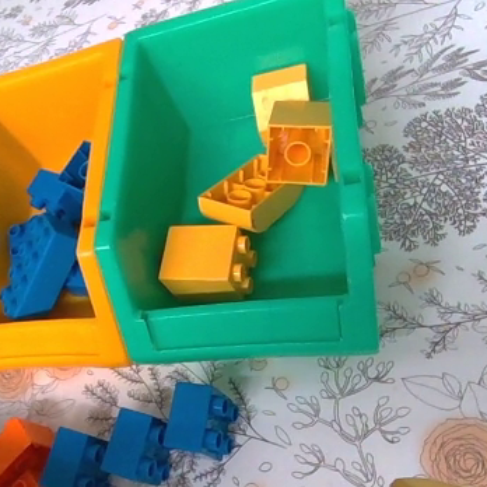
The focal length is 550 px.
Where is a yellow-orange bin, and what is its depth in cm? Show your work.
Location: (21, 123)
Edge pixels: (12, 72), (18, 365)
Size in the image = √((18 − 12)² + (365 − 72)²) = 293 px
True size ≈ 18.0 cm
Depth = focal length × true size ÷ size in the image = 550 × 18.0 ÷ 293 = 33.8 cm
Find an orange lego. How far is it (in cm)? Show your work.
Location: (207, 258)
Edge pixels: (161, 262), (255, 262)
Size in the image = 255 − 161 = 94 px
True size ≈ 5.0 cm
Depth = focal length × true size ÷ size in the image = 550 × 5.0 ÷ 94 = 29.3 cm
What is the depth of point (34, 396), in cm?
33.5
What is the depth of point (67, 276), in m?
0.327
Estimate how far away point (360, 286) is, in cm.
22.4
